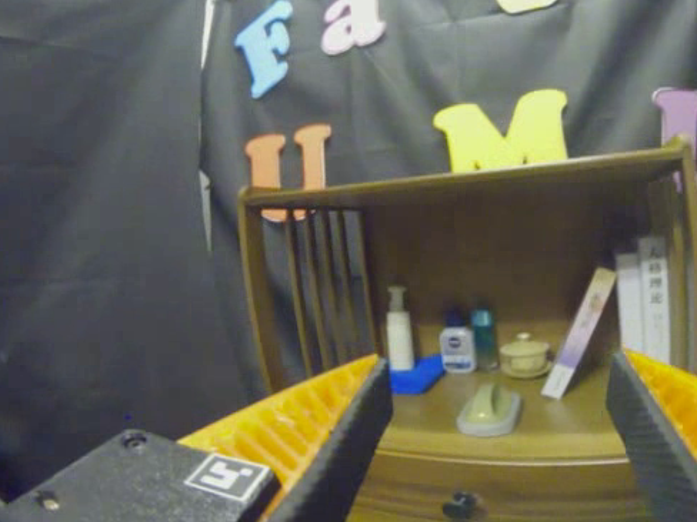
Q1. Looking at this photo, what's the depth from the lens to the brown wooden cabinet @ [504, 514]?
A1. The camera is 0.490 m from the brown wooden cabinet @ [504, 514].

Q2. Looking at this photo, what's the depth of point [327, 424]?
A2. The camera is 0.119 m from point [327, 424].

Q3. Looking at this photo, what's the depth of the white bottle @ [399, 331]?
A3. The camera is 0.846 m from the white bottle @ [399, 331].

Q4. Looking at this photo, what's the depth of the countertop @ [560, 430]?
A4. The camera is 0.514 m from the countertop @ [560, 430].

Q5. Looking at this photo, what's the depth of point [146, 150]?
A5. The camera is 1.315 m from point [146, 150].

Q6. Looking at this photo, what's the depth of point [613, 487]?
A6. The camera is 0.405 m from point [613, 487].

